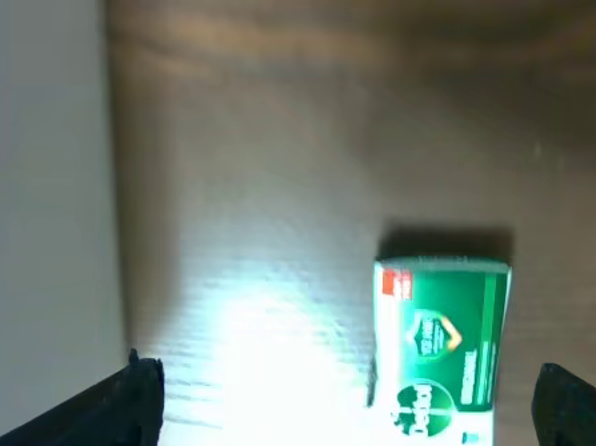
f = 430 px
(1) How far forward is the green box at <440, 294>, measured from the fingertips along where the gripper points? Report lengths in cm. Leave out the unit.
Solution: 7.8
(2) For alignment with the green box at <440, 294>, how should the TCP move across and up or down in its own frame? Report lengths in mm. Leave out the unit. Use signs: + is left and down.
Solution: [-37, 22]
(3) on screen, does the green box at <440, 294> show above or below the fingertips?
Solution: above
